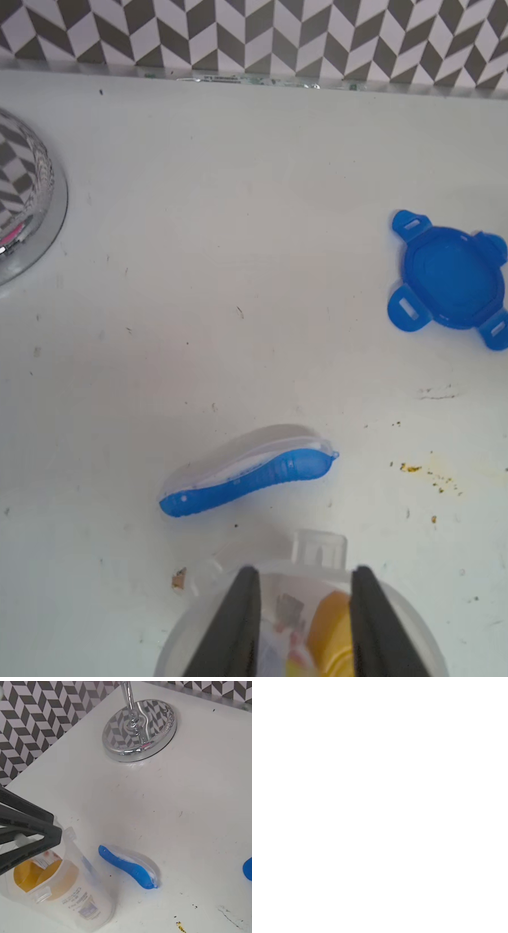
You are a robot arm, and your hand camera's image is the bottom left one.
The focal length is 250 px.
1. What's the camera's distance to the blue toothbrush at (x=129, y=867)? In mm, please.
333 millimeters
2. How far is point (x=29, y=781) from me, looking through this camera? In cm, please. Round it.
55 centimeters
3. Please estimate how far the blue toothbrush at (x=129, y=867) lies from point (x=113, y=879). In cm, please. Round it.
3 centimeters
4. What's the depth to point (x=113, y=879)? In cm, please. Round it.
35 centimeters
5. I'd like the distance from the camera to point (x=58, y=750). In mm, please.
581 millimeters
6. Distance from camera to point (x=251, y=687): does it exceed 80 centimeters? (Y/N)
N
